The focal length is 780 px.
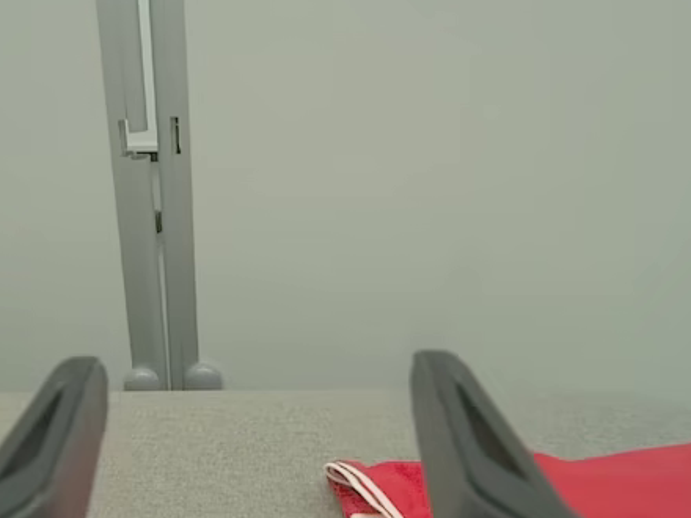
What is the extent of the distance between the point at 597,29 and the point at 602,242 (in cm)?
20.3

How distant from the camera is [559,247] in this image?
815mm

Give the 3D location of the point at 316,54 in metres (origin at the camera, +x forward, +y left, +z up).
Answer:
(0.737, 0.028, 0.188)

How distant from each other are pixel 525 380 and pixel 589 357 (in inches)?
2.74

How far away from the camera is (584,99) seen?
2.530 ft

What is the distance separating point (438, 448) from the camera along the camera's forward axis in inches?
3.80

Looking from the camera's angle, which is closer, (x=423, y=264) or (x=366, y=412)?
(x=366, y=412)

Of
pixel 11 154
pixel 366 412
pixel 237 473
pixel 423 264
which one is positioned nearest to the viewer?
pixel 237 473

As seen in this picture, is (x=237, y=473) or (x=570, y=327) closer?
(x=237, y=473)

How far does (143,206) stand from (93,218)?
53mm

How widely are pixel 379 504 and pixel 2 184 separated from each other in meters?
0.557

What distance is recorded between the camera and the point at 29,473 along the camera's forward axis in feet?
0.262

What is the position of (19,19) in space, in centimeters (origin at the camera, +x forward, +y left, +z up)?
(69.5, 29.8, 22.1)

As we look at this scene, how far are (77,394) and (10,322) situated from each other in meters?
0.761

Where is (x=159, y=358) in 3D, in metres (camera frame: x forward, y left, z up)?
(0.817, 0.199, -0.108)

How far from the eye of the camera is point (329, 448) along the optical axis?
444 mm

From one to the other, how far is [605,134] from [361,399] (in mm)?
411

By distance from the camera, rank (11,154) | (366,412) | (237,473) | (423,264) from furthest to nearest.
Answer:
1. (423,264)
2. (11,154)
3. (366,412)
4. (237,473)

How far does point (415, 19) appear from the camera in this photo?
73.5 centimetres

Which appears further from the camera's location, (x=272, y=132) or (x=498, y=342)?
(x=498, y=342)

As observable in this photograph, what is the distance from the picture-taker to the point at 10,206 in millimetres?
746

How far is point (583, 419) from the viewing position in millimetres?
512

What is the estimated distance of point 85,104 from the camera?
72.4 centimetres
